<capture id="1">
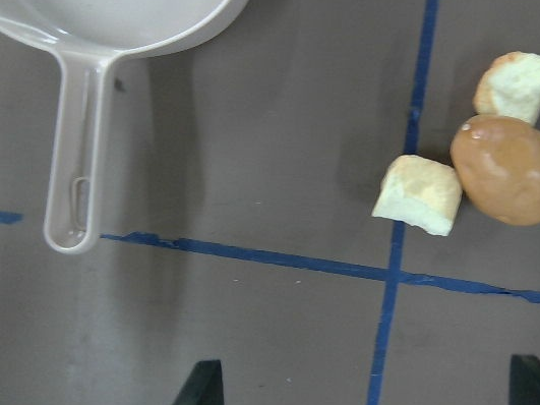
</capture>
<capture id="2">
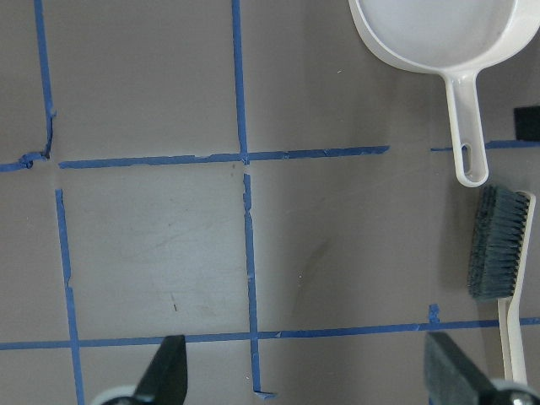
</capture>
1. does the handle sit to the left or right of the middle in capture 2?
Right.
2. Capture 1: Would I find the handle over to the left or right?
Left.
